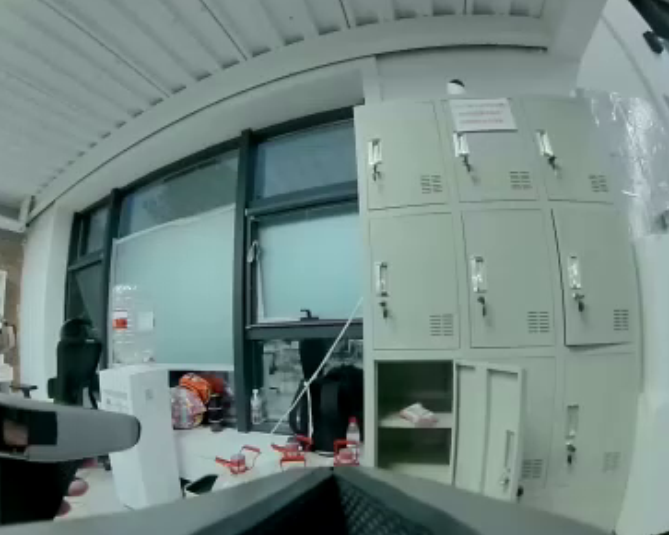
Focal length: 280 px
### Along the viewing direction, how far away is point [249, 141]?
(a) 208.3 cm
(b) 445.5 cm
a

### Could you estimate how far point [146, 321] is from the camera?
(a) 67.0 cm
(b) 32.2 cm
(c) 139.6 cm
c

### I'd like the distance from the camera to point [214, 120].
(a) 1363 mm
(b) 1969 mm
b

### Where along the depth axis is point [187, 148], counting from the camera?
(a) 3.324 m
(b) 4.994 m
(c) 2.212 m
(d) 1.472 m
c

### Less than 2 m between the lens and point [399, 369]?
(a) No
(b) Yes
b

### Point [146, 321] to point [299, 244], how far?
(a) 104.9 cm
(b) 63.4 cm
a

